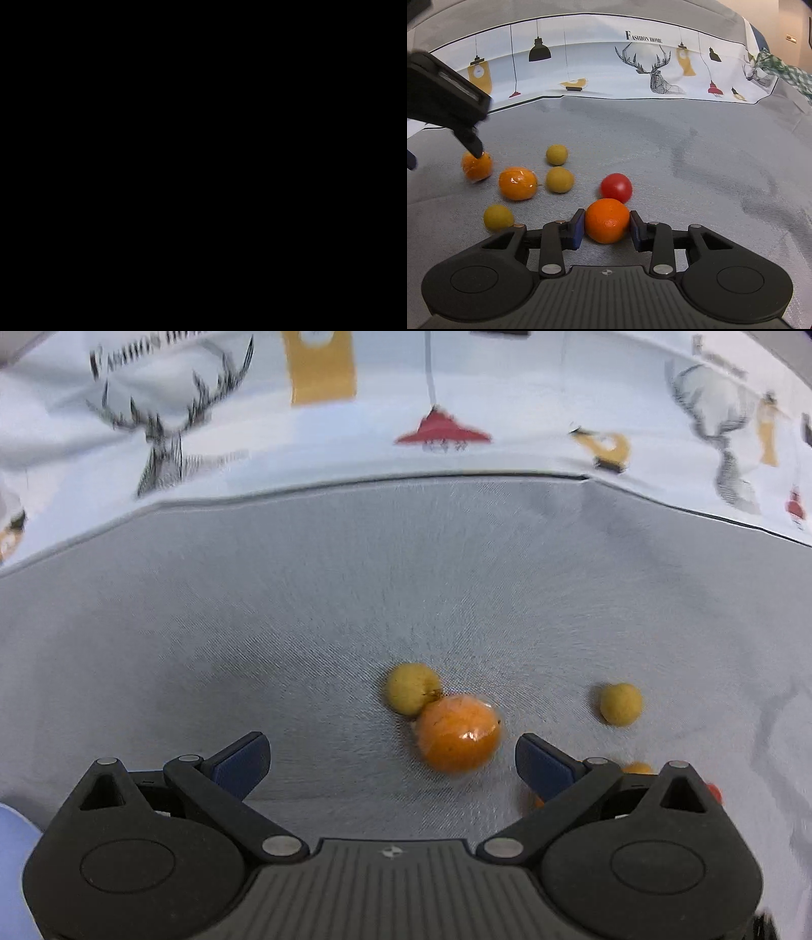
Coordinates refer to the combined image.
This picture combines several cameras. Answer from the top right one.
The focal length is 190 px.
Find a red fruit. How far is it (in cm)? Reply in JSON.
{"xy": [616, 187], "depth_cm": 16.7}
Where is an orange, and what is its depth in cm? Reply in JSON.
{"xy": [607, 220], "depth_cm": 11.8}
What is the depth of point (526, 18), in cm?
32.4
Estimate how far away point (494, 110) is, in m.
0.315
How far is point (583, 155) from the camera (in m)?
0.227
